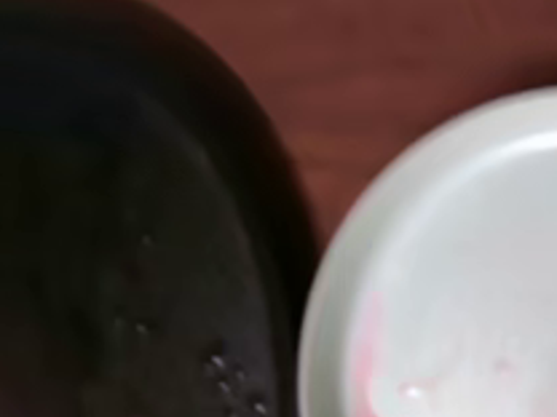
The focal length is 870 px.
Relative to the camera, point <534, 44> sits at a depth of 30.8 centimetres.
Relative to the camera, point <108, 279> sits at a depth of 37.0 centimetres.
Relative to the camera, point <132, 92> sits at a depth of 37.6 centimetres.
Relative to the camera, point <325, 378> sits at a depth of 30.6 centimetres.
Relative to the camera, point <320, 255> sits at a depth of 33.5 centimetres.
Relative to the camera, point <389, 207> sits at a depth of 29.6 centimetres.
